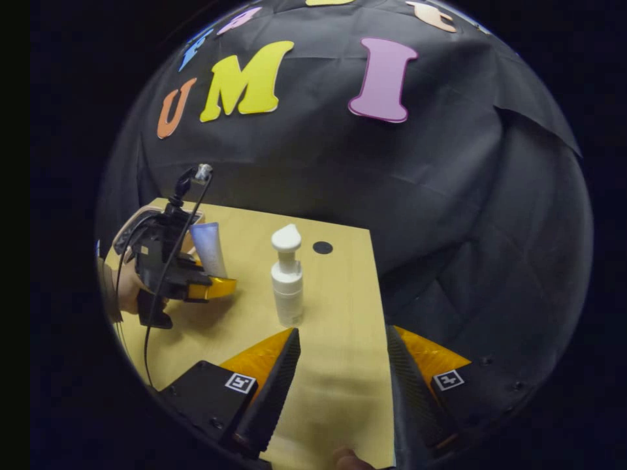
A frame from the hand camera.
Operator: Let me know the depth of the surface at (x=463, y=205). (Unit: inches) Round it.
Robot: 24
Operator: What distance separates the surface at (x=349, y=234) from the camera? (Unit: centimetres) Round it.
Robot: 66
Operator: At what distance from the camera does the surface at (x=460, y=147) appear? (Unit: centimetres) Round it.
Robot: 51
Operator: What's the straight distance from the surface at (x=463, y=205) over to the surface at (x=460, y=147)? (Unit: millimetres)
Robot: 236
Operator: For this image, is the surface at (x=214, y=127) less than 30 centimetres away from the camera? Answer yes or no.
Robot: No.
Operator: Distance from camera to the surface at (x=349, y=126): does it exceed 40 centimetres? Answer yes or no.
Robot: Yes.
